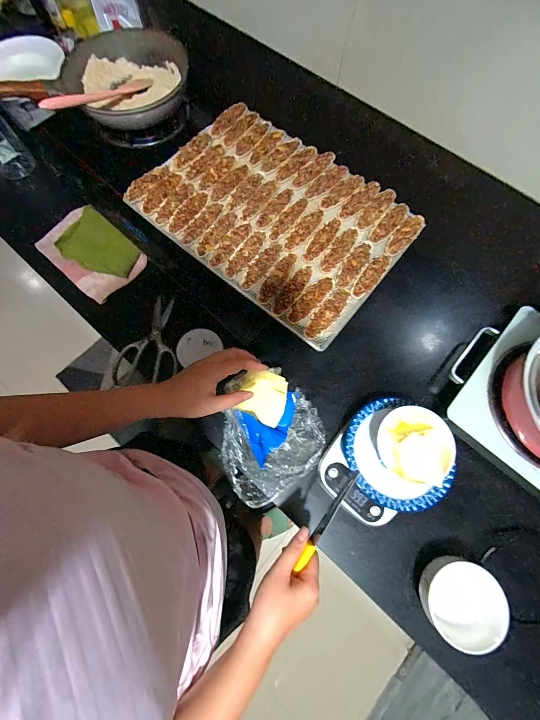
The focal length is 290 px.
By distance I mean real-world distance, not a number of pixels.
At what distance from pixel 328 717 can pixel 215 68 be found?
197.8 cm

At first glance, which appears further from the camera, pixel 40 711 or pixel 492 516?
pixel 492 516

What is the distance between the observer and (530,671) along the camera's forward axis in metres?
0.438

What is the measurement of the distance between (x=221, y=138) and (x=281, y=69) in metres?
0.170

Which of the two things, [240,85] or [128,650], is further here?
[240,85]

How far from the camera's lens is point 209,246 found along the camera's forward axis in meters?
0.496

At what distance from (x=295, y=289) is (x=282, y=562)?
0.381m

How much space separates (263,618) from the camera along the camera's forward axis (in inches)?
13.20

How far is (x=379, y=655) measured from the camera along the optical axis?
3.713ft

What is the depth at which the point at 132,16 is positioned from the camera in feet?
2.401

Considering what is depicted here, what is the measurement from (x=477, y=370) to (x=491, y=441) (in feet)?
0.398

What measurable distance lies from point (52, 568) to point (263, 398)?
0.342 metres

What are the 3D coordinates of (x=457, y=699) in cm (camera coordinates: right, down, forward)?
(67.0, 120.8, 103.6)

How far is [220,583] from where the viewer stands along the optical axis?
36.7 centimetres

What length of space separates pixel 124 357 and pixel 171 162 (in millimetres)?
380

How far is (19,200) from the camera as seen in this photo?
85.7cm

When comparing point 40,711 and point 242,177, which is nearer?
point 40,711

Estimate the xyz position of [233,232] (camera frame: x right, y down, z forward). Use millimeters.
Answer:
(-63, -219, 500)

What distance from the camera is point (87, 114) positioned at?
577mm

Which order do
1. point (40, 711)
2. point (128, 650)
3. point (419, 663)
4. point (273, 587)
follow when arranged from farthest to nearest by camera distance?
point (419, 663) → point (273, 587) → point (128, 650) → point (40, 711)

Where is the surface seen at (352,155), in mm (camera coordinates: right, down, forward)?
(154, -381, 542)

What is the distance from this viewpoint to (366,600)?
4.192 ft

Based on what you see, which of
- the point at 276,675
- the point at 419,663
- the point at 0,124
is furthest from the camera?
the point at 276,675
